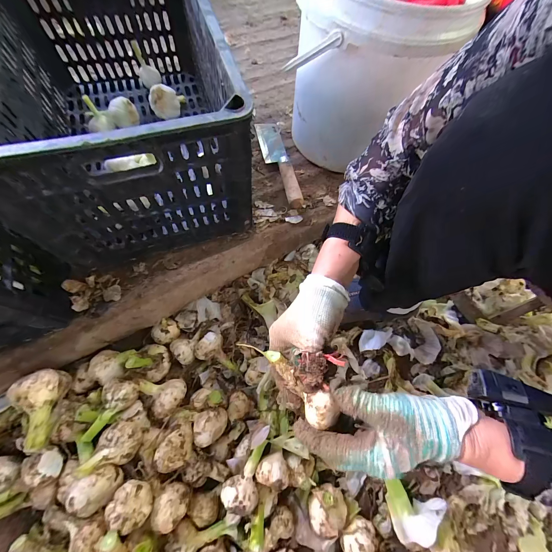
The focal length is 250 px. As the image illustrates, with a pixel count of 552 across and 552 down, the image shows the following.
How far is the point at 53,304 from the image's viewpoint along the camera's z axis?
0.36 meters

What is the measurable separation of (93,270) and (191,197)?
8.73 inches

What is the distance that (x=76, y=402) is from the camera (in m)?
0.38

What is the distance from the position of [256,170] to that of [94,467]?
1.793 ft

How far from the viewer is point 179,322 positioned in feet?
1.52

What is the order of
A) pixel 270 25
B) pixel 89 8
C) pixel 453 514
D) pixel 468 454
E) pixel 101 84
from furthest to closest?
pixel 270 25, pixel 101 84, pixel 89 8, pixel 453 514, pixel 468 454

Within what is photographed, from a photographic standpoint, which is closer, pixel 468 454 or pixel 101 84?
pixel 468 454

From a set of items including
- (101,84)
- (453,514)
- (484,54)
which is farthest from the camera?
(101,84)

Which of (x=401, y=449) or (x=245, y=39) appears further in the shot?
(x=245, y=39)

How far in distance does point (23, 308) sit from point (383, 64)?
0.57 metres

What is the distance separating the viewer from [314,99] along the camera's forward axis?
44.8 cm

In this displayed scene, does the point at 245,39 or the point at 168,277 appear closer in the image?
the point at 168,277

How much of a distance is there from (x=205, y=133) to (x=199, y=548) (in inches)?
20.70

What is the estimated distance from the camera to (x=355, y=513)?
14.55 inches

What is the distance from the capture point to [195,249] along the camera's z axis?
1.494 ft

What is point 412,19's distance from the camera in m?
0.29

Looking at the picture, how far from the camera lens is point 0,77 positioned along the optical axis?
1.097 feet

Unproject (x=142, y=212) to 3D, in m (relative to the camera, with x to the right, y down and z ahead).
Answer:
(-0.185, -0.088, 0.350)

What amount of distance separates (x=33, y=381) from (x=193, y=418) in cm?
21.7

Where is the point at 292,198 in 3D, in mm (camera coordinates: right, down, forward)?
(32, -148, 480)

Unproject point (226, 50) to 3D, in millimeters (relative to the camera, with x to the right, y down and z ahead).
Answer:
(-58, -263, 294)

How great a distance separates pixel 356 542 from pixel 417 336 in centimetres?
34.0

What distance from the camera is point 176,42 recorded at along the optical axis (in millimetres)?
538
